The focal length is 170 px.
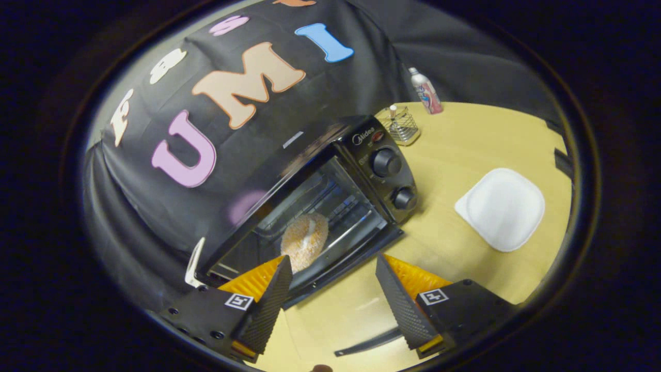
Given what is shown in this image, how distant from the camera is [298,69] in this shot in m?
0.47

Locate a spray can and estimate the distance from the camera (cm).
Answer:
[426, 91], 33.9 cm

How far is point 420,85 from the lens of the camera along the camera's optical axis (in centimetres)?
33.3

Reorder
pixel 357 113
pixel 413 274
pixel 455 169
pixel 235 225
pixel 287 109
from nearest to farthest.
pixel 413 274 < pixel 235 225 < pixel 455 169 < pixel 287 109 < pixel 357 113

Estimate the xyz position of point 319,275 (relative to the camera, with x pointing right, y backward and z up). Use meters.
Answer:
(-0.022, -0.221, -0.141)

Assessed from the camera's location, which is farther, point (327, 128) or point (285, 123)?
point (285, 123)

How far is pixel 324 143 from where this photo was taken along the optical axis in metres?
0.15

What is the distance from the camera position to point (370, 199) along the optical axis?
8.03 inches

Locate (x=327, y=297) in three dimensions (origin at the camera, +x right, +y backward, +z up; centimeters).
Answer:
(-1.1, -22.5, -19.6)

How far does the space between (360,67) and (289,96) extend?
0.36 meters

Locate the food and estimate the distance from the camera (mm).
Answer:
[304, 241], 186 mm

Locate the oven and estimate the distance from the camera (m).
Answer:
[362,149], 0.157 m

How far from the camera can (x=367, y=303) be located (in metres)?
0.19

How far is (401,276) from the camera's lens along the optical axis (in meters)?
0.10

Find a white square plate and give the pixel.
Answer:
(501, 210)

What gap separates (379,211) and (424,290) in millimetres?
153

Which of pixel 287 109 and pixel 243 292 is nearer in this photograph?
pixel 243 292

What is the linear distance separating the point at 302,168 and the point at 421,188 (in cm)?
23.6

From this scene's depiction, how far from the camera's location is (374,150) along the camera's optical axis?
16.2 cm

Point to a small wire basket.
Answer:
(402,127)

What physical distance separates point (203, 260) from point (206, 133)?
1.841 feet

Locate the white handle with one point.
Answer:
(194, 263)

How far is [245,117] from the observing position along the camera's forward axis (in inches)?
19.48
